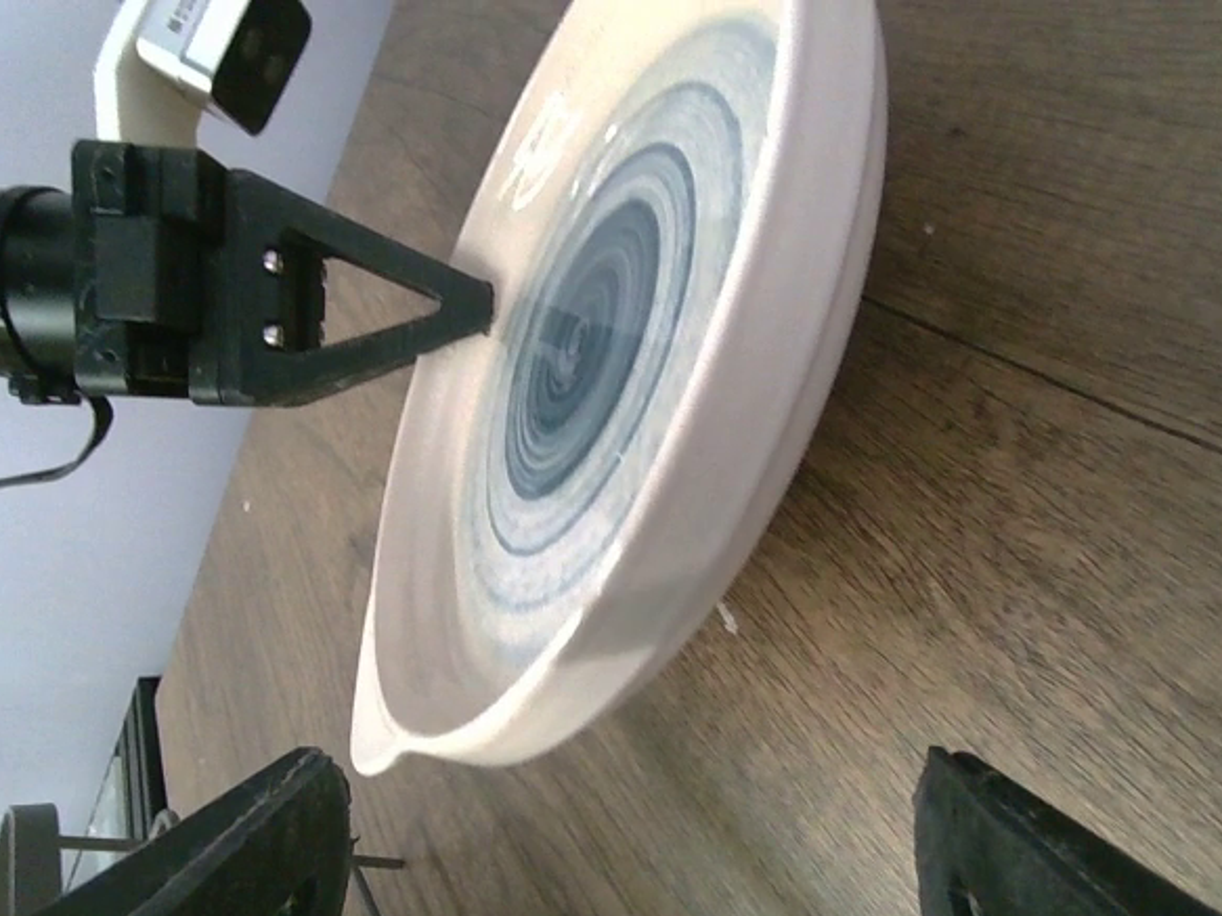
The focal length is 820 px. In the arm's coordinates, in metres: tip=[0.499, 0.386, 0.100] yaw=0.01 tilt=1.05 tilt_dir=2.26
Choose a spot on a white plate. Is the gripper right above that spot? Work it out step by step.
White plate: pixel (669, 229)
Going straight down, the gripper lands at: (955, 784)
Error right in the image ≈ -0.025 m
Error up in the image ≈ 0.106 m
Image right, in the arm's axes = (cos(yaw), sin(yaw)) = (cos(0.01), sin(0.01)) = (1.000, 0.010)
Image up, in the arm's axes = (-sin(yaw), cos(yaw)) = (-0.010, 1.000)
Move = error right · image right + error up · image up = -0.025 · (1.000, 0.010) + 0.106 · (-0.010, 1.000) = (-0.026, 0.106) m
Target = tip + move = (0.499, 0.386) + (-0.026, 0.106) = (0.473, 0.492) m
Length of the move = √((-0.026)² + 0.106²) = 0.109 m
Lined up (within 0.02 m)? 0.109 ≥ 0.02, so no
